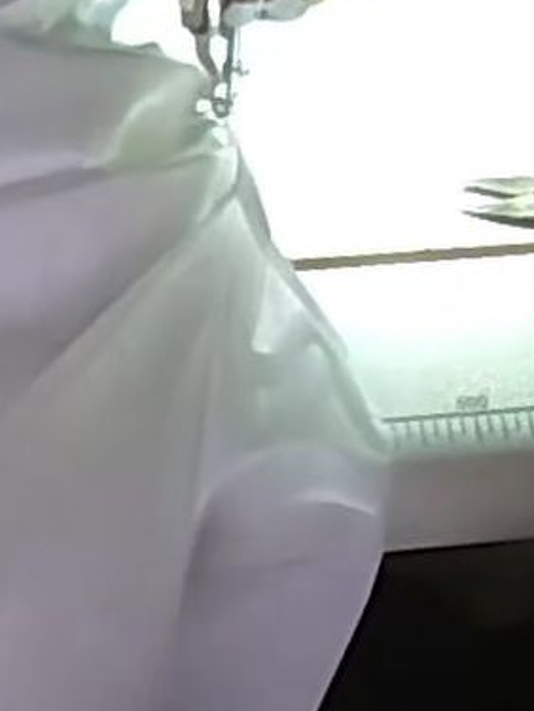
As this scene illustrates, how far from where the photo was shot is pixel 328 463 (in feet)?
1.47

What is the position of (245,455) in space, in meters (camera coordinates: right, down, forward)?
(-0.007, 0.034, 0.433)

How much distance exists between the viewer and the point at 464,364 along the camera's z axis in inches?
19.27

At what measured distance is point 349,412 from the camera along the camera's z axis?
1.507 feet

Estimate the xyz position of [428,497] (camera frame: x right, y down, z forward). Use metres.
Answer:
(0.060, 0.053, 0.474)

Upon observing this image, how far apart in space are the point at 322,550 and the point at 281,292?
0.314 feet

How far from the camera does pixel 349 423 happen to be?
0.46 metres

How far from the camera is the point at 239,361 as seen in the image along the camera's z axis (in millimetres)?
461

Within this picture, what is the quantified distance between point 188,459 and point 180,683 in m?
0.10

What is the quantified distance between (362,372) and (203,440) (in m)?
0.08

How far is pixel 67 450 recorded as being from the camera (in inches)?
15.70

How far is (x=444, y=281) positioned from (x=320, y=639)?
0.15 meters

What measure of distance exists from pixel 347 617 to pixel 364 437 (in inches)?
2.76

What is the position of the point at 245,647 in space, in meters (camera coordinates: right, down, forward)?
(-0.008, 0.111, 0.478)

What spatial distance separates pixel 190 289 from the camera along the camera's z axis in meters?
0.47

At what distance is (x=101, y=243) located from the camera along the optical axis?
1.489ft

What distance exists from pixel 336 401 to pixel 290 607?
8.1cm

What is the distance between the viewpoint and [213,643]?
47.9 centimetres
